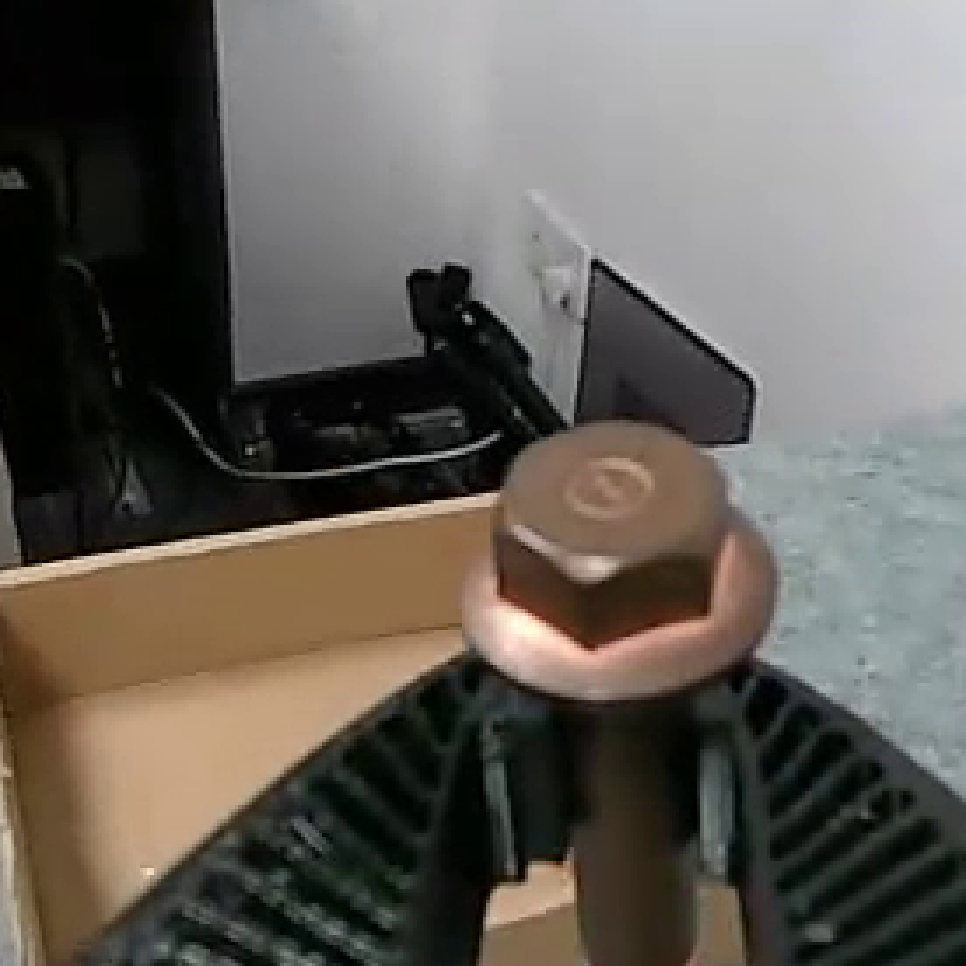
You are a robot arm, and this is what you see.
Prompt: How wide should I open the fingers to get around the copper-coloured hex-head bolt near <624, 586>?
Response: 0.022 m.

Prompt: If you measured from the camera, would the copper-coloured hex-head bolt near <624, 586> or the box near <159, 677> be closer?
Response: The copper-coloured hex-head bolt.

